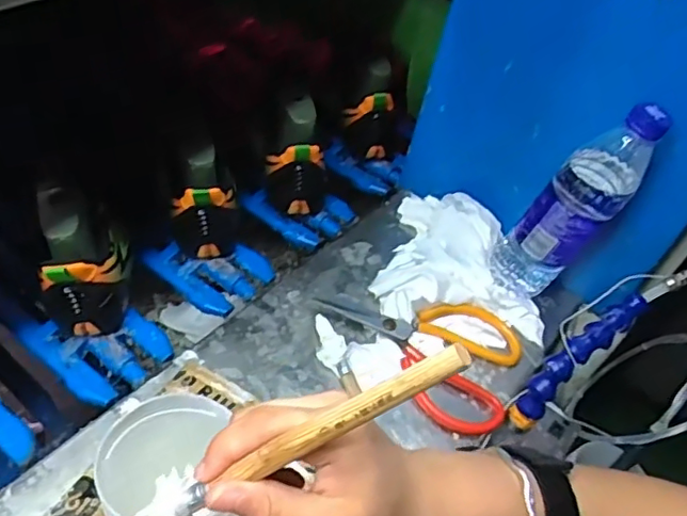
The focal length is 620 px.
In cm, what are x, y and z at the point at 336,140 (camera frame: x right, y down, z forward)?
(-1.0, -16.2, 85.3)

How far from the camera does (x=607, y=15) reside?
528 mm

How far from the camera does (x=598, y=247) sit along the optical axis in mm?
638

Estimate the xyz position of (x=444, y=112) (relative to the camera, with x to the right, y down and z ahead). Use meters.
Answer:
(0.108, -0.156, 0.666)

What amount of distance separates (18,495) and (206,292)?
0.253 m

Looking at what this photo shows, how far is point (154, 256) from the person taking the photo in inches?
25.86

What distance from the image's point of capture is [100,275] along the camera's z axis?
52.6cm

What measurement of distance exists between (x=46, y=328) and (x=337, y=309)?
0.908ft

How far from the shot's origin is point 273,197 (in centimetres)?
72.6

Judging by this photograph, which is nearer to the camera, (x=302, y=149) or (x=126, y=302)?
(x=126, y=302)

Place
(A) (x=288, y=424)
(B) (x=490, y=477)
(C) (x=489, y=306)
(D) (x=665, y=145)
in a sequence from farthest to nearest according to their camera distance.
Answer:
(C) (x=489, y=306) → (D) (x=665, y=145) → (B) (x=490, y=477) → (A) (x=288, y=424)

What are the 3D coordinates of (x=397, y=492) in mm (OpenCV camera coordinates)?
(25, 107, 283)

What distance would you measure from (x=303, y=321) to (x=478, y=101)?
0.935 feet

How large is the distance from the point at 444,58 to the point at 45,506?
1.747ft

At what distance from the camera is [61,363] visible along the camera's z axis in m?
0.549

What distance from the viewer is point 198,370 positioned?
515mm

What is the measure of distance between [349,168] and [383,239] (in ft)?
0.601

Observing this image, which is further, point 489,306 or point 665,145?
point 489,306

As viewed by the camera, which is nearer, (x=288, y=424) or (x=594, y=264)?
(x=288, y=424)

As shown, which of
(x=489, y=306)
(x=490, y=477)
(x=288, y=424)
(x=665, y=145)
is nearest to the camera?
(x=288, y=424)

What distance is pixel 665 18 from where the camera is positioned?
0.504 metres

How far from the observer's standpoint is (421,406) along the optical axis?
54.0cm

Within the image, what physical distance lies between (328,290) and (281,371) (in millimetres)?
105
